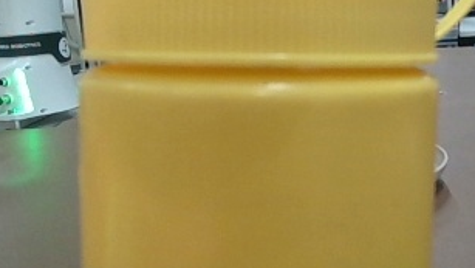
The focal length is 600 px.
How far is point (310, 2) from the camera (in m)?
0.080
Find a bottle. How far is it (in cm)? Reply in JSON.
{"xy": [259, 112], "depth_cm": 7.8}
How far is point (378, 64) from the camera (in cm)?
8.6
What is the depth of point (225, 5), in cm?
7.8
